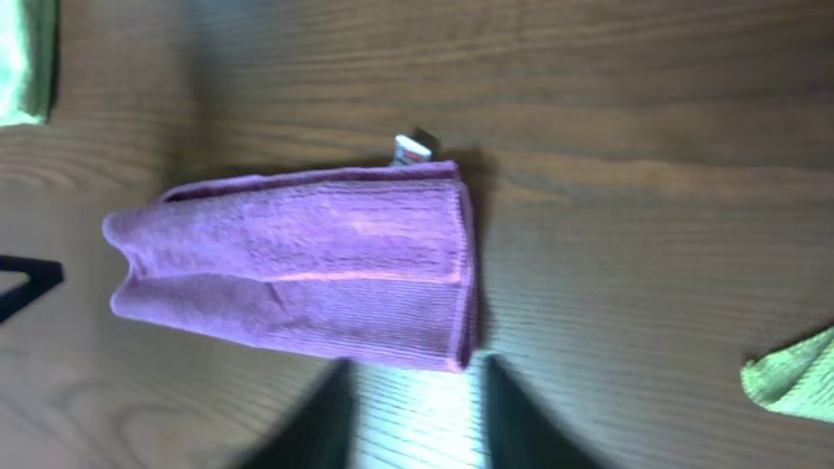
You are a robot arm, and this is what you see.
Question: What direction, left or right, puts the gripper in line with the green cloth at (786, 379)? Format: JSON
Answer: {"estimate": "right"}

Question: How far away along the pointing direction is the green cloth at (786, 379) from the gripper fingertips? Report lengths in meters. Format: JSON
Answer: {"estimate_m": 0.061}

